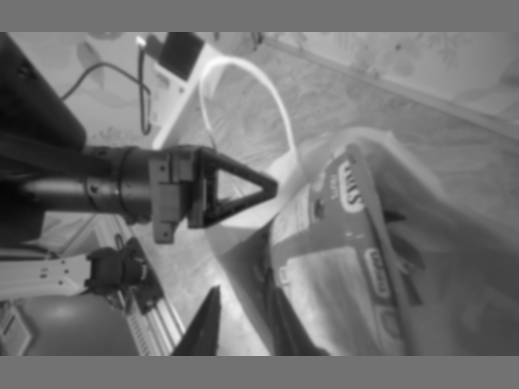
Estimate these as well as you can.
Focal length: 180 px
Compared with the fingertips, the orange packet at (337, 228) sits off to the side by 60 mm to the right.
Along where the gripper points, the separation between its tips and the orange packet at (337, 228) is 33 mm.
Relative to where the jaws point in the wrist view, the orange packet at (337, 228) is 16 mm up.
